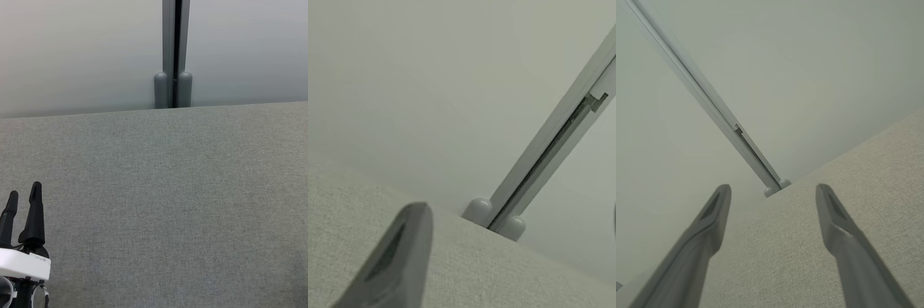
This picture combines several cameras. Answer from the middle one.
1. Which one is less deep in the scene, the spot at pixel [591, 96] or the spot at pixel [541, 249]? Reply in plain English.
Should be the spot at pixel [591, 96].
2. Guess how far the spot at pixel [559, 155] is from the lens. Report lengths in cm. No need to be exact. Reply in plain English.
The camera is 77 cm from the spot at pixel [559, 155].
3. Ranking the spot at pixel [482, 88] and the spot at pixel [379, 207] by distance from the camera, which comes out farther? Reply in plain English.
The spot at pixel [482, 88] is the farther one.
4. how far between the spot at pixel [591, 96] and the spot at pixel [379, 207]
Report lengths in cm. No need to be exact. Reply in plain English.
Approximately 45 cm.
